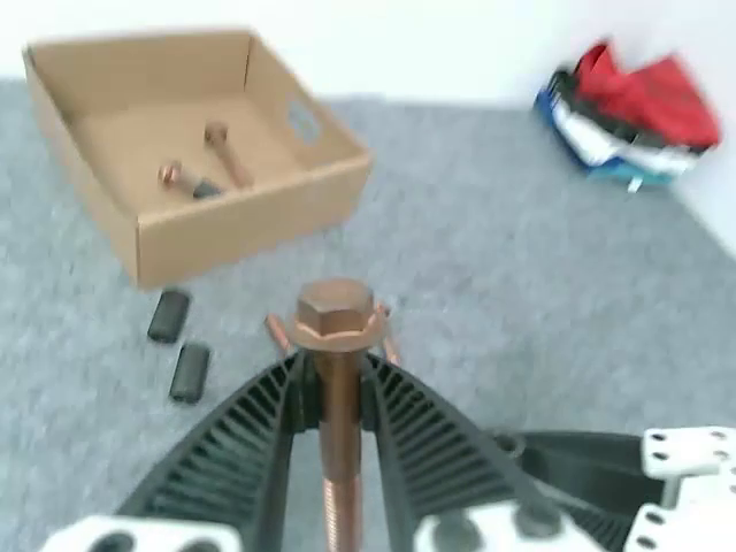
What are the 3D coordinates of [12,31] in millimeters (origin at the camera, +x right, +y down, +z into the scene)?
(-285, -196, 413)

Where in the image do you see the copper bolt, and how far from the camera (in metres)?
[335,328], 0.108 metres

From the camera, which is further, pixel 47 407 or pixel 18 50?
pixel 18 50

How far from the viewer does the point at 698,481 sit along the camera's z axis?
17.0 centimetres

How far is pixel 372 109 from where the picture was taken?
23.00 inches

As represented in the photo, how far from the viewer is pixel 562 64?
68.0cm

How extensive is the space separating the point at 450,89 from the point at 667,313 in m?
0.354

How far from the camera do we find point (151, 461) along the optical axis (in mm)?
289

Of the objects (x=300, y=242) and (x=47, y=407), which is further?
(x=300, y=242)

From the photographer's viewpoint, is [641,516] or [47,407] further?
[47,407]

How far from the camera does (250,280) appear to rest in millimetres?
387

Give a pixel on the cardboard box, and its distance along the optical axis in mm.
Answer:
(231, 224), 355 mm

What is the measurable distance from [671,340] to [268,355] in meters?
0.387

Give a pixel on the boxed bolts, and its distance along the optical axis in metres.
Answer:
(231, 155), 0.445 metres

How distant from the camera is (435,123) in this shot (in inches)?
24.06

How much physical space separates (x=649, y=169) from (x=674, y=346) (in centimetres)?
26.1

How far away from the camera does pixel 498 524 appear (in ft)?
0.235

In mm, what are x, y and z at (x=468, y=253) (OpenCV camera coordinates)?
(95, -21, 484)

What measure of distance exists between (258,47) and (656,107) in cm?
48.3

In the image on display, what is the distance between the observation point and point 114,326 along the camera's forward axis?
331 mm

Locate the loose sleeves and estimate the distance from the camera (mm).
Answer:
(168, 314), 331 mm
